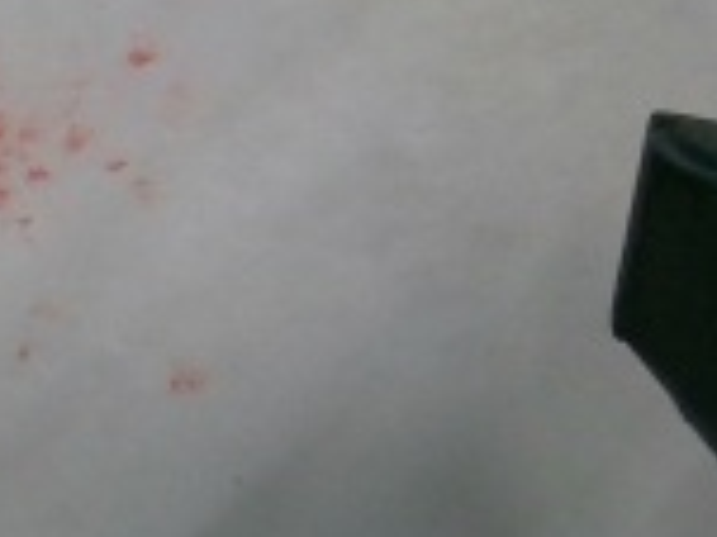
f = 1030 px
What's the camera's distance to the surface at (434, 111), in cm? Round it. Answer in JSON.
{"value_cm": 15}
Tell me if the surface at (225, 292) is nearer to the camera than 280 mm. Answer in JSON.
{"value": true}
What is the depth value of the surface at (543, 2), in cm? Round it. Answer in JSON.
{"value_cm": 16}
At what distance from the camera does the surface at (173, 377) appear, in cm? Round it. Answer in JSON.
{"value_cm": 14}
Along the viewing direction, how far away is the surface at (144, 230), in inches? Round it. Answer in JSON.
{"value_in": 6}
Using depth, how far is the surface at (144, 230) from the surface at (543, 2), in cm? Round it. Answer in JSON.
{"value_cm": 7}
